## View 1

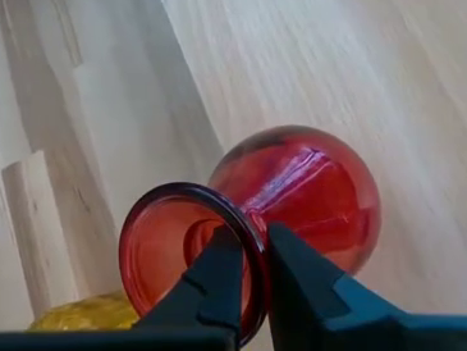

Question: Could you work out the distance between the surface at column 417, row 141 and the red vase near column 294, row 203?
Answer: About 0.093 metres

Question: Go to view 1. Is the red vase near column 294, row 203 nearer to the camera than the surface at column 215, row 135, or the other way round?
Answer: The red vase near column 294, row 203

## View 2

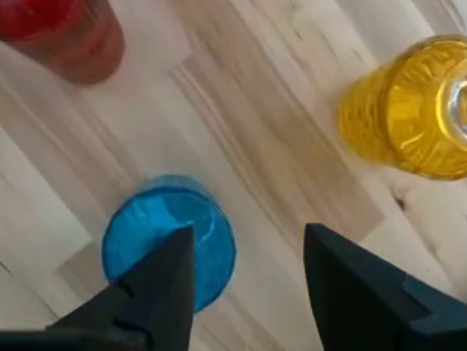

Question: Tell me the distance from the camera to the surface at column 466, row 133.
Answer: About 0.193 metres

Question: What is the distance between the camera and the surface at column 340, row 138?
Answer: About 0.285 metres

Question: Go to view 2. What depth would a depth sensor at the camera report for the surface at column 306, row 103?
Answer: About 0.281 metres

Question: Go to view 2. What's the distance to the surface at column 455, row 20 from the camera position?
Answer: About 0.289 metres

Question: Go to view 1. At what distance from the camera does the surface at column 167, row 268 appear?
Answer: About 0.117 metres

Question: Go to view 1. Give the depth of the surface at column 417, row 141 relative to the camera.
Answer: About 0.194 metres

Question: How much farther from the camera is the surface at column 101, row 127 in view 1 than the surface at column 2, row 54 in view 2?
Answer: 0.045 metres

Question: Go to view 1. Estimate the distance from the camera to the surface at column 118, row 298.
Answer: About 0.251 metres

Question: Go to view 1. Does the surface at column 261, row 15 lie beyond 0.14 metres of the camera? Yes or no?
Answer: Yes

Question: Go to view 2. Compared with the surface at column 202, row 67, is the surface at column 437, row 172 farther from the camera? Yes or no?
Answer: No

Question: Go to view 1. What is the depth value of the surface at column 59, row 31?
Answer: About 0.321 metres

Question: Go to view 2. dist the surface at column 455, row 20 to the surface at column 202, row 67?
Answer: About 0.177 metres

